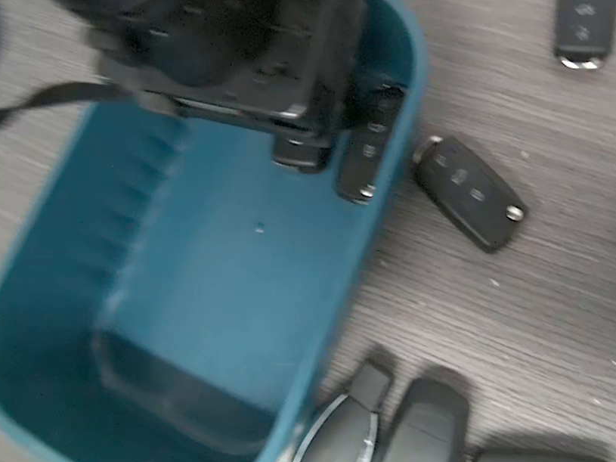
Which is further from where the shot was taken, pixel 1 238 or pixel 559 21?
pixel 1 238

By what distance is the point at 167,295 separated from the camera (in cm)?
32.2

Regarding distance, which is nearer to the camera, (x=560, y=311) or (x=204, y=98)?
(x=204, y=98)

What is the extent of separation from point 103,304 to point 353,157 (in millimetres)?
164

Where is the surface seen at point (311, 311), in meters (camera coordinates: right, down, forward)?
(0.004, 0.040, 0.288)

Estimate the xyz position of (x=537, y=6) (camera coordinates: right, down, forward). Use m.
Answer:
(0.141, -0.129, 0.284)

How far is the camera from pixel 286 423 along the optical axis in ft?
0.71

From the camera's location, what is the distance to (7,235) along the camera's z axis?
0.39 m

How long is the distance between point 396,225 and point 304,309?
66 mm

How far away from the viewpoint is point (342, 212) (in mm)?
294

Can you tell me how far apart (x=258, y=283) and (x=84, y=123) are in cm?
11.7

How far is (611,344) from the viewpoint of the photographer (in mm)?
229

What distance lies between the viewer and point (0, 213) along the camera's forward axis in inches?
15.64

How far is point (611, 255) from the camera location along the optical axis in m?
0.24

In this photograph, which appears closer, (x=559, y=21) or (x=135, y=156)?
(x=559, y=21)

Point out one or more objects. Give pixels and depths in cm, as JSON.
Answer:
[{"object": "car key", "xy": [370, 147], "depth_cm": 28.0}]

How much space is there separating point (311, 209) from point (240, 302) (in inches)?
2.47

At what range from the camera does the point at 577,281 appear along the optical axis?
0.24 metres
